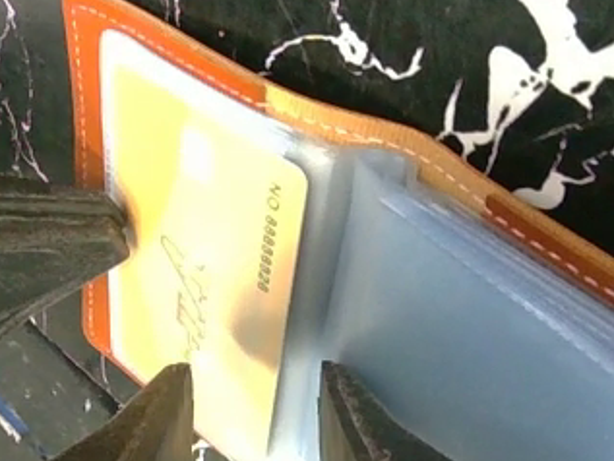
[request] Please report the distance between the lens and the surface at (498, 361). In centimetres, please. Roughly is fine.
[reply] The depth is 11 cm.
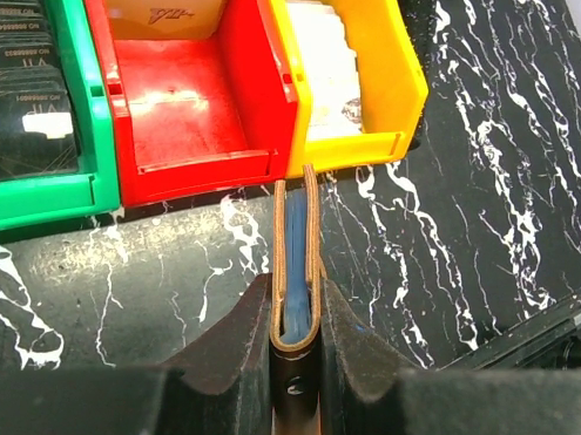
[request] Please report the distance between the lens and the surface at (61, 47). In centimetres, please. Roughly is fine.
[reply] The depth is 30 cm.
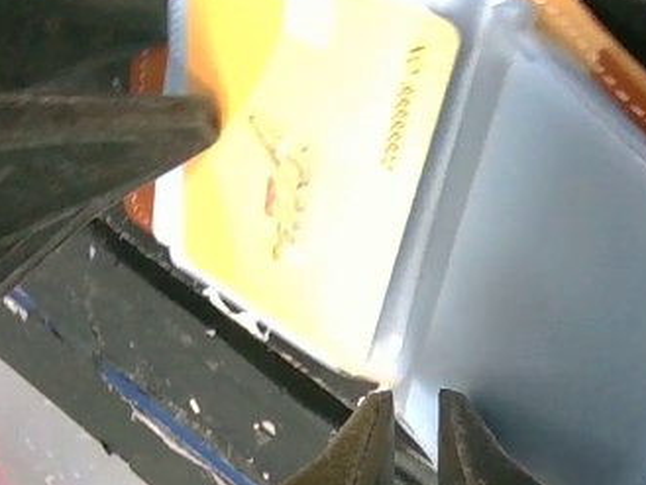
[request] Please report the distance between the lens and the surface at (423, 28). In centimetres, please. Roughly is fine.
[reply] The depth is 12 cm.
